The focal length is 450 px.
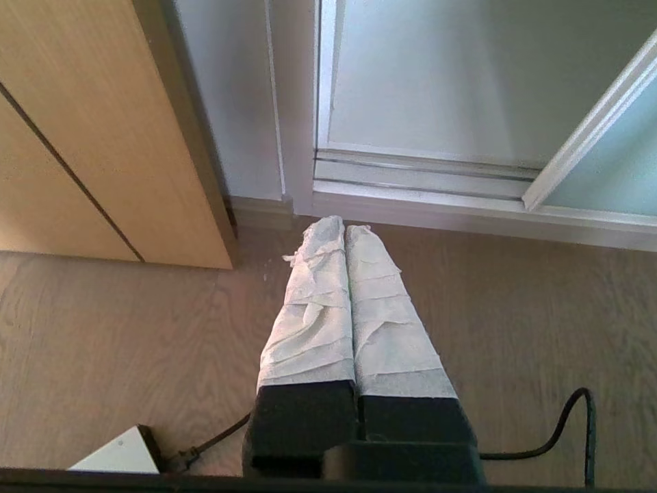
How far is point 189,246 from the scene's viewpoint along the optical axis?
662 millimetres

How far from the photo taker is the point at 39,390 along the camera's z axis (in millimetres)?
643

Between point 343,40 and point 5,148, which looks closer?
point 5,148

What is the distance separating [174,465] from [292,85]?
1.771 ft

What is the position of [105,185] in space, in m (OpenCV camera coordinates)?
(-0.268, -0.074, 0.519)

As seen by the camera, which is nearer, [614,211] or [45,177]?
[45,177]

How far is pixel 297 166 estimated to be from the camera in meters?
0.673

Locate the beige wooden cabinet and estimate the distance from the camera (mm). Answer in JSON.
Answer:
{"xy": [30, 123], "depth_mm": 422}

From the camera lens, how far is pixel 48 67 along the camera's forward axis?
35.9 cm

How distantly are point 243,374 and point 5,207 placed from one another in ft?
1.343

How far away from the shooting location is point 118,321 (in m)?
0.699

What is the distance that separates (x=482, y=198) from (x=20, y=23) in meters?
0.680

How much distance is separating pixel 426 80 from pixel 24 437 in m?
0.900

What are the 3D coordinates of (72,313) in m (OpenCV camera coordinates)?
(-0.417, 0.109, 0.697)

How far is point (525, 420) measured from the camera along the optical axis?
26.54 inches

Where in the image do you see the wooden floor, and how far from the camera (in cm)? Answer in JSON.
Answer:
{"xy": [30, 342], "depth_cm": 67.1}

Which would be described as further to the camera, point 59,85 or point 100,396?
point 100,396

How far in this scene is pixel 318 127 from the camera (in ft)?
2.498

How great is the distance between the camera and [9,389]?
25.18 inches
